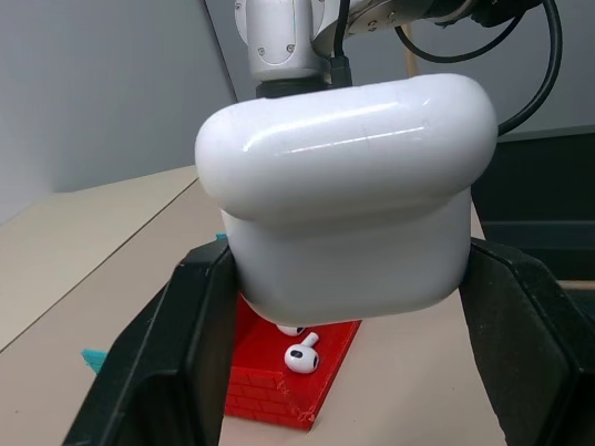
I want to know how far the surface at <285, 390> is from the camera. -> Estimated at 7.6 inches.
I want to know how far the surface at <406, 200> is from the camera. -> Estimated at 2.9 inches.
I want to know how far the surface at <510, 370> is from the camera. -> Estimated at 2.8 inches.
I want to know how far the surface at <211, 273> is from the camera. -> Estimated at 3.1 inches.
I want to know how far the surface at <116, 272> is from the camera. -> Estimated at 17.1 inches.
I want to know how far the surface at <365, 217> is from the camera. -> Estimated at 3.2 inches.
